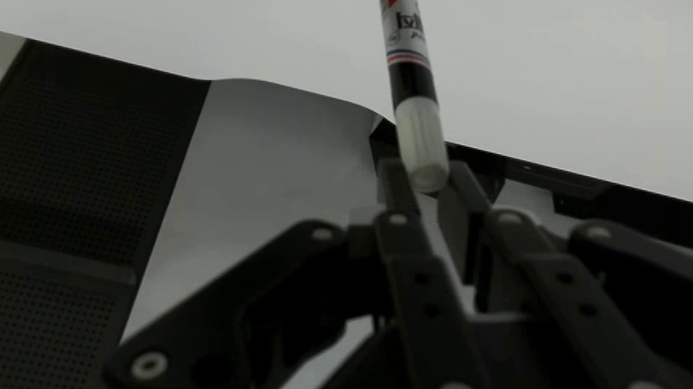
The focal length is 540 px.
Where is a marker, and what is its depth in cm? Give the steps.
Position in the image: (407, 30)
Edge pixels: (387, 65), (429, 58)
Apparent size = √((429 - 387)² + (65 - 58)²) = 43 px
Real size ≈ 1.4 cm
Distance from the camera = focal length · real size / apparent size = 540 · 1.4 / 43 = 17.6 cm
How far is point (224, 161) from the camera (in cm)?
92.2
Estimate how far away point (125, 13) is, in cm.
54.3
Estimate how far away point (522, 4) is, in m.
0.46
